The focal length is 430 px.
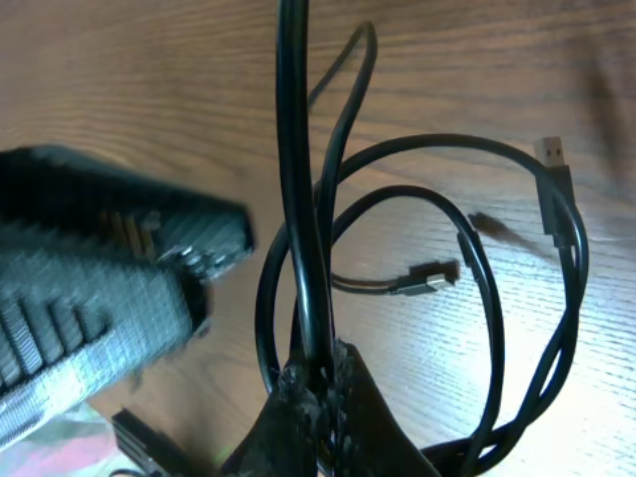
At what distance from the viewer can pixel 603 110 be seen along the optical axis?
192 mm

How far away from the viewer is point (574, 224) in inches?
7.82

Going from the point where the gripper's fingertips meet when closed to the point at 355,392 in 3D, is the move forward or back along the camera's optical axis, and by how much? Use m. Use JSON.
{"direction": "back", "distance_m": 0.022}

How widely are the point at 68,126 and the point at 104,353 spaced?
538 mm

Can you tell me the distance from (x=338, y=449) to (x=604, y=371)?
0.216 m

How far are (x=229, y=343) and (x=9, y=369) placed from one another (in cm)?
33.9

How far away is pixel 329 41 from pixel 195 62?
13.9 cm

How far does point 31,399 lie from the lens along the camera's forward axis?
10.1 cm

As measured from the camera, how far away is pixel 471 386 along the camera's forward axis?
0.270 meters

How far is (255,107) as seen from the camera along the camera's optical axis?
0.326m

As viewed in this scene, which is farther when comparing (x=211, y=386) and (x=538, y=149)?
(x=211, y=386)

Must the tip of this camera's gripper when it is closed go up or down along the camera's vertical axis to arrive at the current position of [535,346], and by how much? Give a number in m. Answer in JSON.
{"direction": "down", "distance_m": 0.025}

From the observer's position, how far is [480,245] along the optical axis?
239 millimetres

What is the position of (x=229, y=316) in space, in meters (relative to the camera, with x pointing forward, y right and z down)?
(0.418, -0.085, 0.075)

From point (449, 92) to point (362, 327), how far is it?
0.559 ft

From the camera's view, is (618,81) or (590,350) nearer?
(618,81)

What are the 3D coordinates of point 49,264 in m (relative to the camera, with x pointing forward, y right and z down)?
(0.090, -0.057, 0.005)

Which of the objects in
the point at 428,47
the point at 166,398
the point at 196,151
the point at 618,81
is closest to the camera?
the point at 618,81

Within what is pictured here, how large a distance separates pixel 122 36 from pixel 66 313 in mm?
404

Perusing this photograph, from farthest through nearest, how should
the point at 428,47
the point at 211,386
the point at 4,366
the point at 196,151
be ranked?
the point at 211,386, the point at 196,151, the point at 428,47, the point at 4,366

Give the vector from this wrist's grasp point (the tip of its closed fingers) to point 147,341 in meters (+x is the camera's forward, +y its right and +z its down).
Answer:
(0.002, -0.038, -0.011)

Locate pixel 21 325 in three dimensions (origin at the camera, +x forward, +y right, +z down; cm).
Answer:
(9.6, -6.7, 2.0)

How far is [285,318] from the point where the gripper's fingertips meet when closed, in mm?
272

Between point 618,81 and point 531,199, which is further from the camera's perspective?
point 531,199

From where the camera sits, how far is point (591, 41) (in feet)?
0.618

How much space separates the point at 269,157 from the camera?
32.9 cm

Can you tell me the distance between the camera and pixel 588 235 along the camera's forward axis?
0.208m
